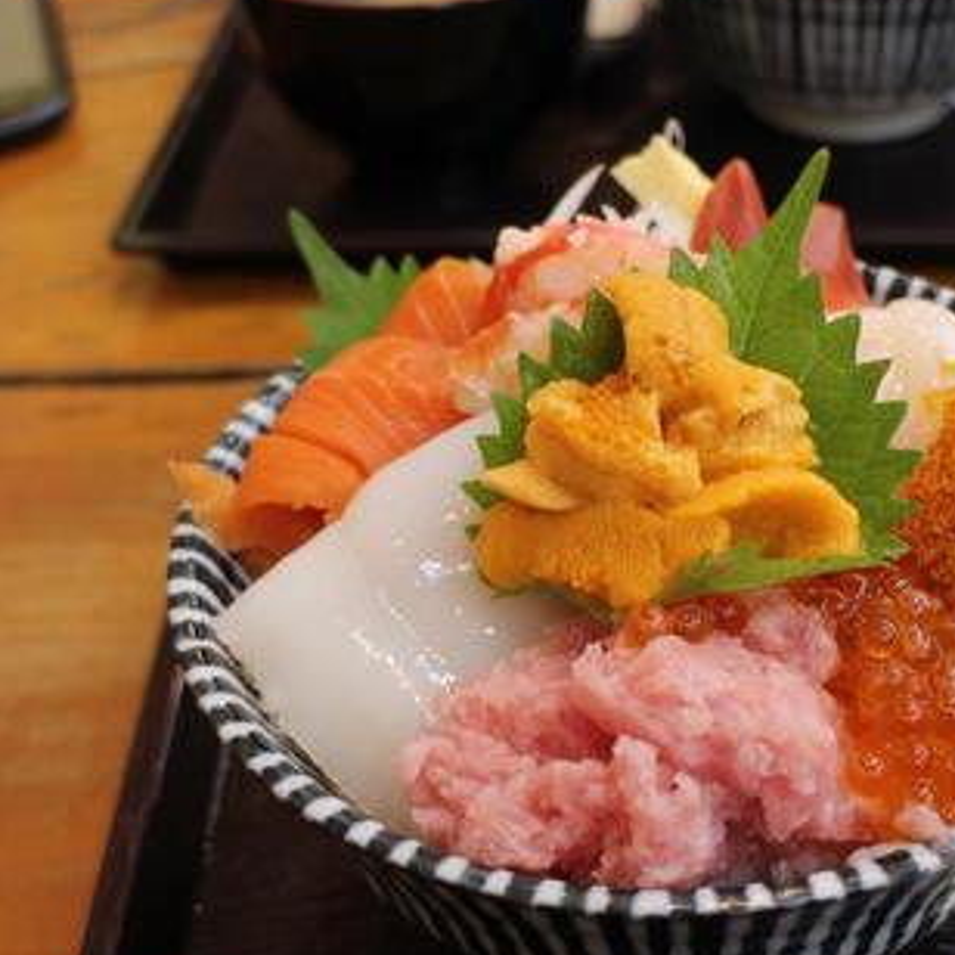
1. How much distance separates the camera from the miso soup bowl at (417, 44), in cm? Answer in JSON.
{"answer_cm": 60.2}
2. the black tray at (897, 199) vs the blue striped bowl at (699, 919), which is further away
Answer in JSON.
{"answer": "black tray"}
